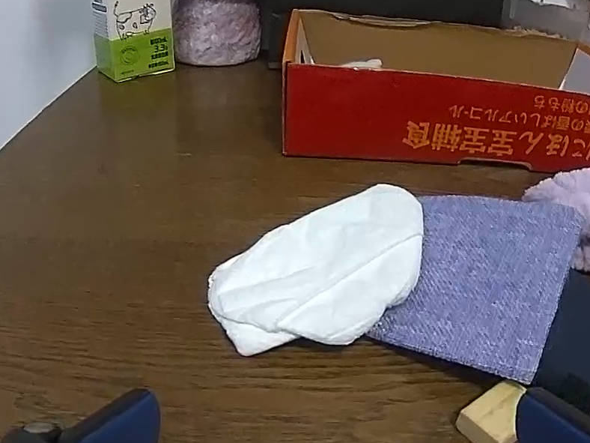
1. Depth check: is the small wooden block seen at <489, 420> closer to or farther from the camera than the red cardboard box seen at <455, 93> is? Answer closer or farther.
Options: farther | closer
closer
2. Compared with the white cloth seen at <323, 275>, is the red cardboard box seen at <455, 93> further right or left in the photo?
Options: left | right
right
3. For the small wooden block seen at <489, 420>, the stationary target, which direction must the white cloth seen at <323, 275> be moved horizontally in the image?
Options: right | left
right
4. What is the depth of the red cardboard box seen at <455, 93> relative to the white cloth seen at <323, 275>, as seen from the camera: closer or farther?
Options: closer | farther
farther
